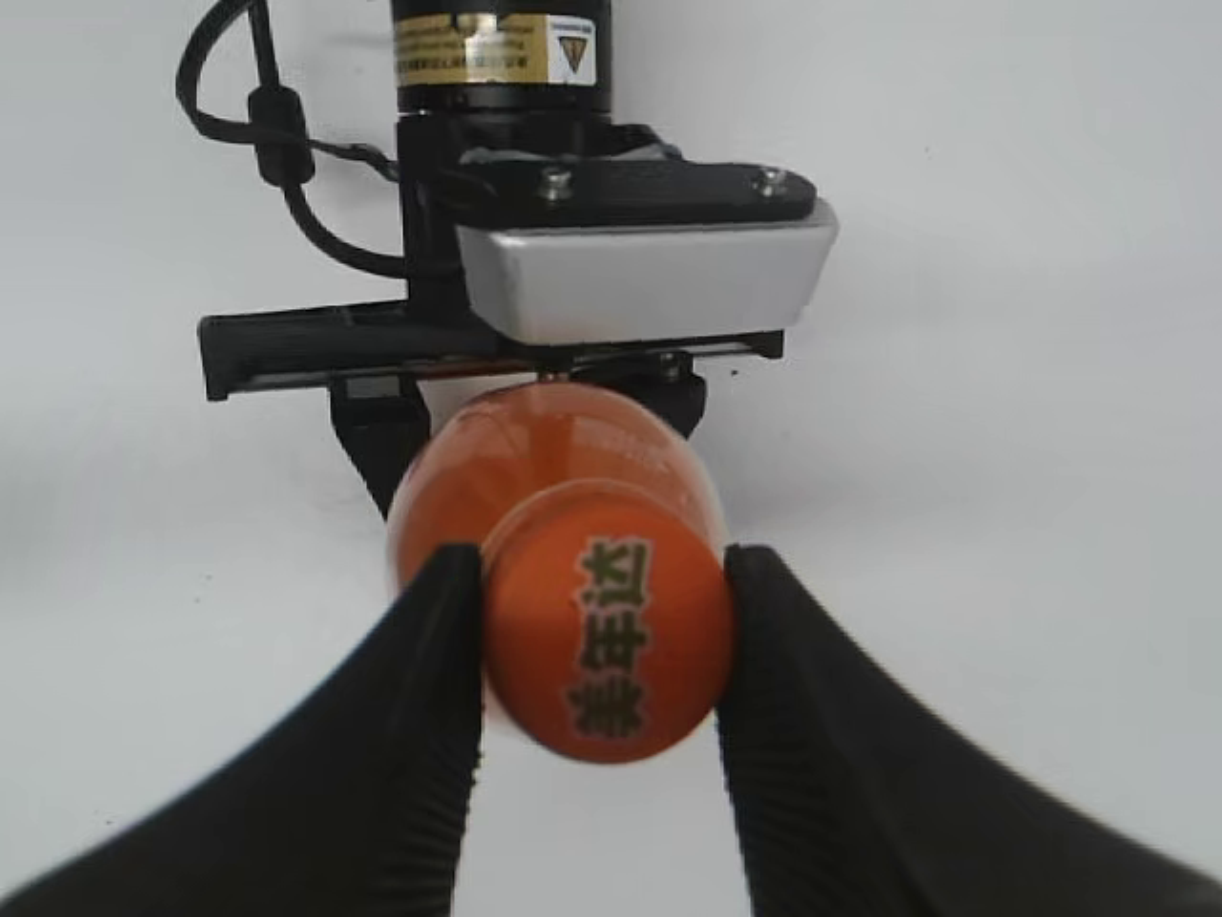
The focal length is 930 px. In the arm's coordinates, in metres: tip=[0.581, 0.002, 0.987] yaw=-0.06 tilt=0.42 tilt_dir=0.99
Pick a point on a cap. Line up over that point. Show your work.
Cap: at (608, 646)
Going straight down, the gripper lands at: (608, 625)
Gap right in the picture ≈ -0.004 m
Gap up in the picture ≈ 0.003 m
Picture right, in the arm's axes = (cos(yaw), sin(yaw)) = (cos(-0.06), sin(-0.06)) = (0.998, -0.060)
Picture up, in the arm's axes = (-sin(yaw), cos(yaw)) = (0.060, 0.998)
Move = gap right × picture right + gap up × picture up = -0.004 × (0.998, -0.060) + 0.003 × (0.060, 0.998) = (-0.004, 0.003) m
Target = tip + move = (0.581, 0.002) + (-0.004, 0.003) = (0.577, 0.005) m
Length of the move = √((-0.004)² + 0.003²) = 0.005 m
Lined up to begin with (within 0.02 m)? 0.005 < 0.02, so yes
